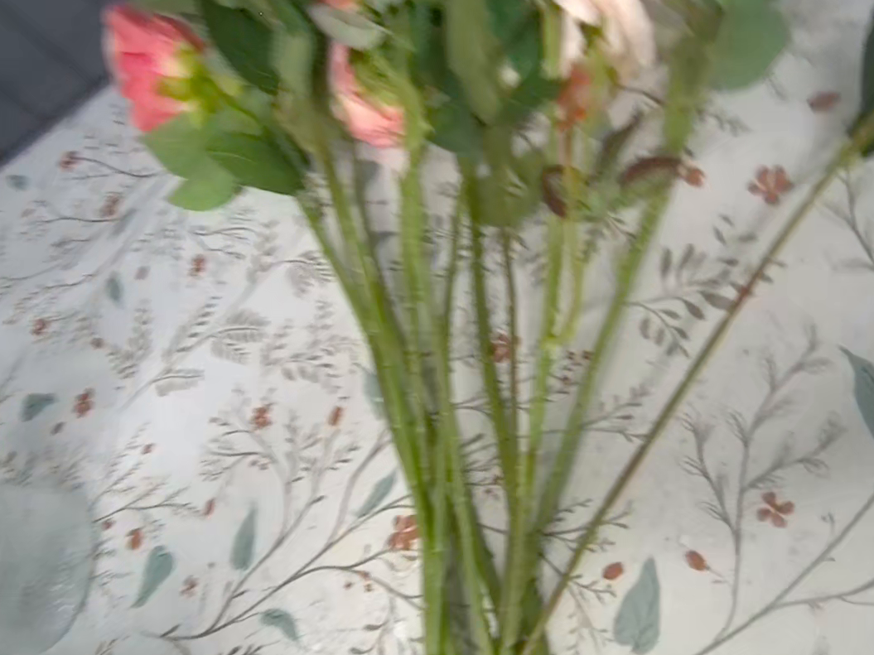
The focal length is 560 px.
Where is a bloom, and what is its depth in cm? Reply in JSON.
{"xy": [148, 47], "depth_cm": 32.9}
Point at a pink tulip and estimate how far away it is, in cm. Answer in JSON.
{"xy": [375, 120], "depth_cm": 28.8}
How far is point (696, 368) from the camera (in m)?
0.221
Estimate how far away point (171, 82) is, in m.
0.336
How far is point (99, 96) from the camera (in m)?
0.420
